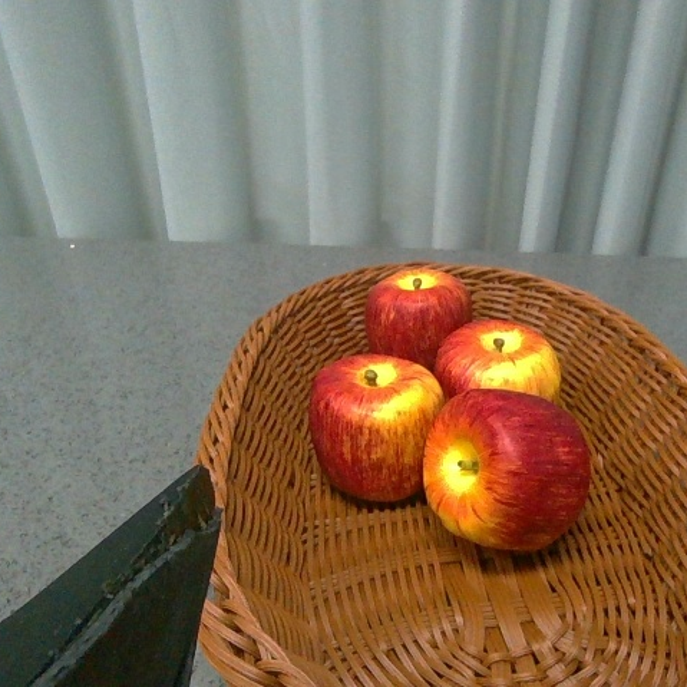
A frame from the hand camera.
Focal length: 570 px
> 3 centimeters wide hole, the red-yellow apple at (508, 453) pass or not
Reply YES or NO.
NO
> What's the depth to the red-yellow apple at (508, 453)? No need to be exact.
Approximately 22 centimeters.
